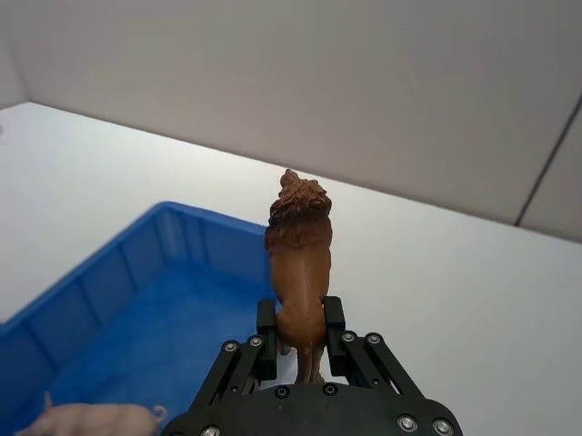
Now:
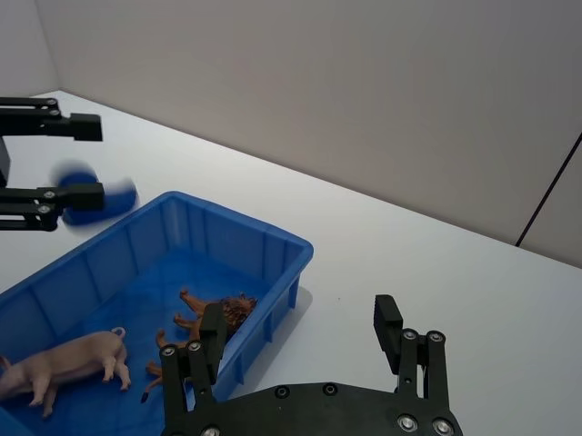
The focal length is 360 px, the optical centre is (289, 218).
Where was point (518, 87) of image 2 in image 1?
[510, 66]
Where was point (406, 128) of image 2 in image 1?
[397, 116]
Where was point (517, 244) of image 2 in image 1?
[517, 224]
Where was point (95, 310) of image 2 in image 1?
[96, 335]
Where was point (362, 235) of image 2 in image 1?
[362, 229]
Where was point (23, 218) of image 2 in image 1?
moved
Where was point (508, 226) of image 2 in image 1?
[506, 206]
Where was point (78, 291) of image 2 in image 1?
[76, 318]
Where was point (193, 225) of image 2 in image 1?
[189, 236]
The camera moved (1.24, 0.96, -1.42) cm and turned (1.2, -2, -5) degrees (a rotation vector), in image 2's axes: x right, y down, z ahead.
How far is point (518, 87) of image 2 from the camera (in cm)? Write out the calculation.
In image 1: (510, 66)
Lens distortion: small
With the camera's turn undone = (510, 66) rotated by (-1.2, 2, 5) degrees = (538, 92)
Disparity in x = 538 − 518 = 20 px
Pixels from centre = 538 − 289 = 249 px
Depth = (focal length × move right − pixels from centre × move ahead) / disparity = (360 × 1.24 − 249 × (-1.42)) / 20 = (446.4 − (-353.58)) / 20 = 799.98 / 20 = 40.0 cm
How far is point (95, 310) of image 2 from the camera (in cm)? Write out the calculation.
In image 1: (96, 335)
Lens distortion: small
With the camera's turn undone = (96, 335) rotated by (-1.2, 2, 5) degrees = (101, 325)
Disparity in y = 325 − 310 = 15 px
Pixels from centre = 325 − 218 = 107 px
Depth = (focal length × move down − pixels from centre × move ahead) / disparity = (360 × 0.96 − 107 × (-1.42)) / 15 = (345.6 − (-151.94)) / 15 = 497.54 / 15 = 33.2 cm
